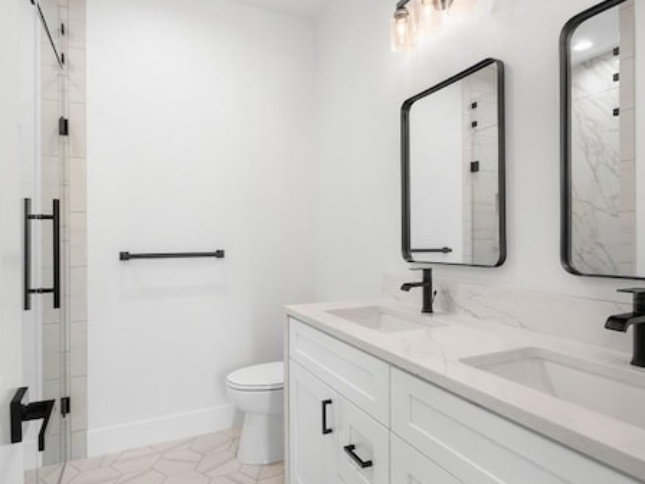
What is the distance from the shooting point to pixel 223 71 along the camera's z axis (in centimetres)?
255

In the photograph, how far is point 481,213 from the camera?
158 cm

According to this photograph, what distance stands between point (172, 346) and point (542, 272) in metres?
1.93

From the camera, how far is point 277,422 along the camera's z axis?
7.23 ft

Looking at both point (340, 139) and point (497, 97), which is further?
point (340, 139)

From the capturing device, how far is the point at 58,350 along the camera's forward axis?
1896mm

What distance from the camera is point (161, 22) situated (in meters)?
2.39

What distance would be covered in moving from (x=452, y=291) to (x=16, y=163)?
1.45 m

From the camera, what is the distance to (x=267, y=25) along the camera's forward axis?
267 centimetres

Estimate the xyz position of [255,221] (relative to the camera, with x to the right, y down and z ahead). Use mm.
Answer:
(-418, -130, 2641)

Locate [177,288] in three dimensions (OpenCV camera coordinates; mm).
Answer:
(-831, 268, 2427)

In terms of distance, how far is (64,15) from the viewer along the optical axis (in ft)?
7.08

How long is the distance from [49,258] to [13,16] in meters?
1.15

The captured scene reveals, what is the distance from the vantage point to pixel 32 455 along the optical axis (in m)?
1.21

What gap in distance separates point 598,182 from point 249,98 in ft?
6.59

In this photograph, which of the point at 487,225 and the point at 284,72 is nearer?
the point at 487,225

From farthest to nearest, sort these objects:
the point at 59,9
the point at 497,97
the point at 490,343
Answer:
the point at 59,9 → the point at 497,97 → the point at 490,343

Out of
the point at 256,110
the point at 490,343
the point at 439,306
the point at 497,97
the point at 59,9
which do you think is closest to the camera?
the point at 490,343

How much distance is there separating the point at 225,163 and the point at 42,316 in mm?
1346

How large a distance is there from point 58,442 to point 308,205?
1.83 meters

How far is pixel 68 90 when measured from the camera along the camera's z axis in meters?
2.17

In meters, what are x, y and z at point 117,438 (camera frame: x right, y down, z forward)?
(-1.10, 1.05, 2.26)
